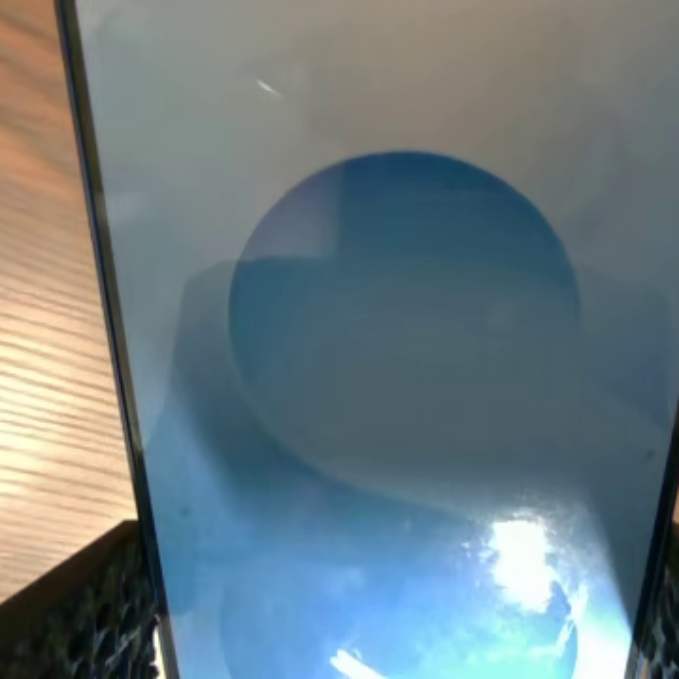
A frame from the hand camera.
* **Image up/down needed from the gripper's centerline for the phone:** up
* **sideways alignment to the phone:** right 0.001 m
